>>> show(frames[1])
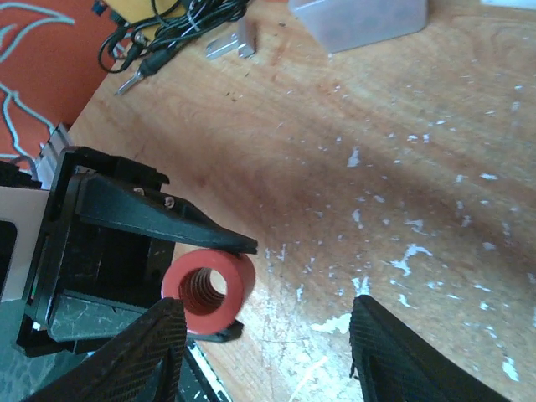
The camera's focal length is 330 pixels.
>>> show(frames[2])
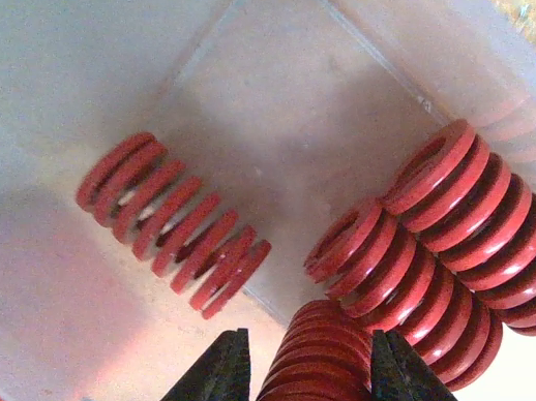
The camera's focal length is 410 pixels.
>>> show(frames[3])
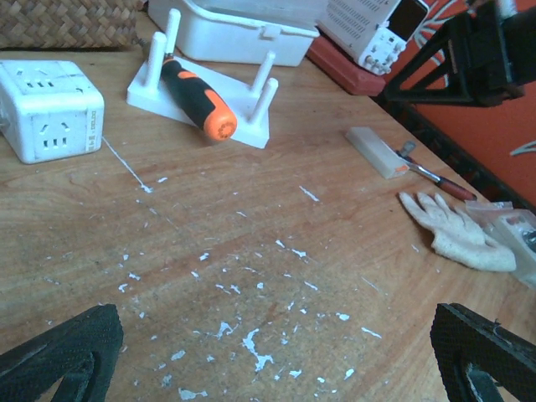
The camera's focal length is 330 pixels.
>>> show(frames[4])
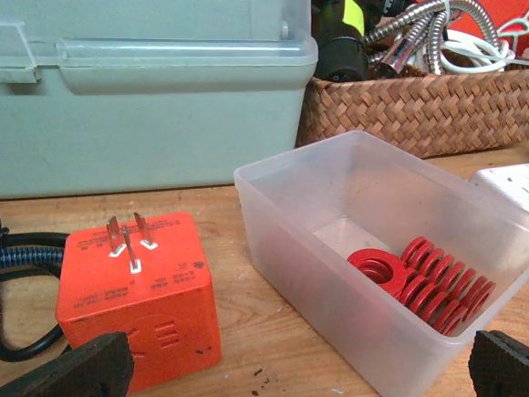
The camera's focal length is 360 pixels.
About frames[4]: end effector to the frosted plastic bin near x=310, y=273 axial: 7.6 cm.
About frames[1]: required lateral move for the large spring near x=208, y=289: Left.
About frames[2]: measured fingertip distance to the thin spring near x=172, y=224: 5.1 cm.
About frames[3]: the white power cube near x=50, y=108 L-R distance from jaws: 15.5 cm left.
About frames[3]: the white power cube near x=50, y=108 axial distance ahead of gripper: 15.4 cm.
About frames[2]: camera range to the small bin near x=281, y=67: 12.0 cm.
